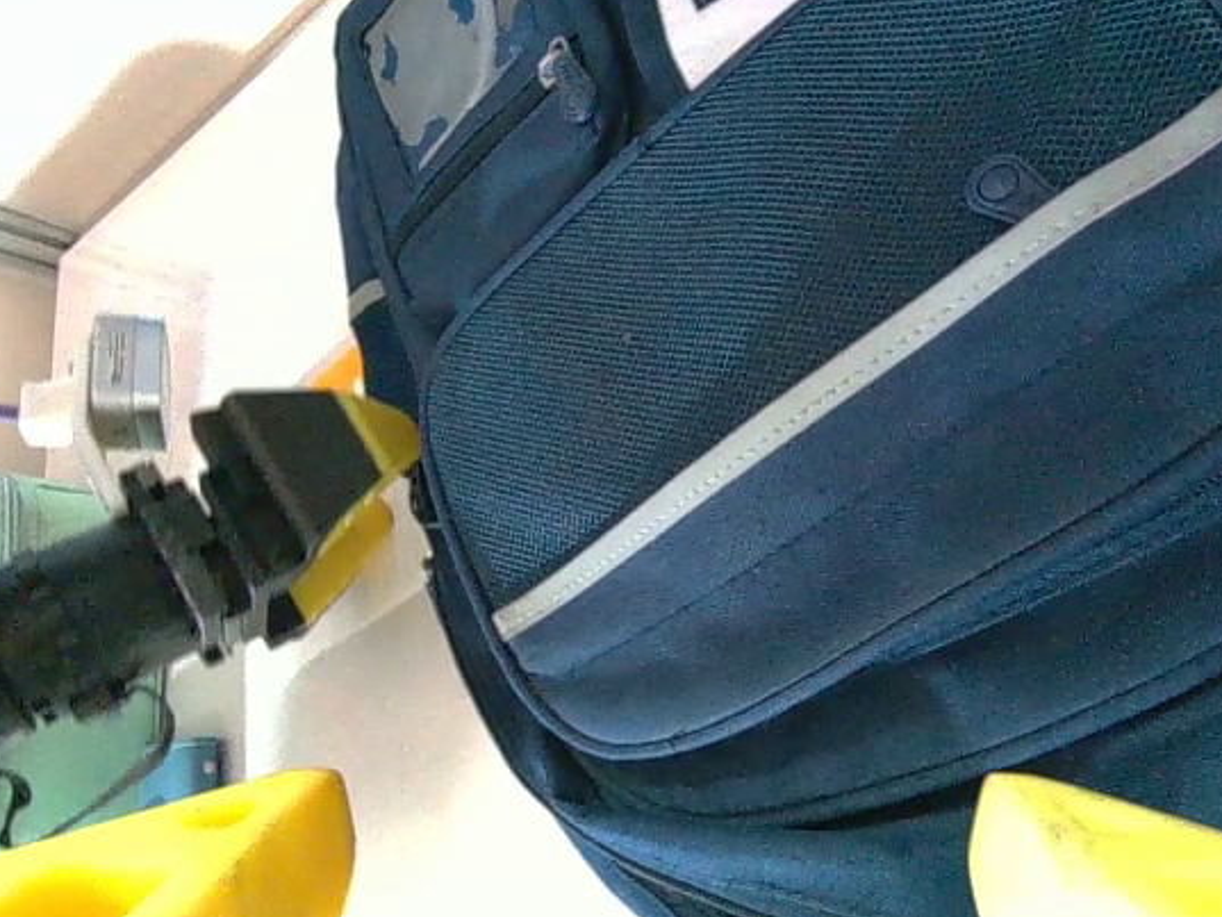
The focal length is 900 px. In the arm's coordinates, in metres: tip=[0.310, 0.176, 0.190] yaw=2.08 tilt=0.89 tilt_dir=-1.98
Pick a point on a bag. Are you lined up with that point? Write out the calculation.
Bag: at (890, 392)
Spot straight below the gripper: (1001, 746)
Offset right in the picture ≈ -0.014 m
Offset up in the picture ≈ 0.077 m
Picture right, in the arm's axes = (cos(yaw), sin(yaw)) = (cos(2.08), sin(2.08)) = (-0.487, 0.873)
Picture up, in the arm's axes = (-sin(yaw), cos(yaw)) = (-0.873, -0.487)
Move = offset right * picture right + offset up * picture up = -0.014 * (-0.487, 0.873) + 0.077 * (-0.873, -0.487) = (-0.060, -0.050) m
Target = tip + move = (0.310, 0.176) + (-0.060, -0.050) = (0.250, 0.126) m
Length of the move = sqrt((-0.060)^2 + (-0.050)^2) = 0.078 m
Lined up (within 0.02 m)? 0.078 >= 0.02, so no
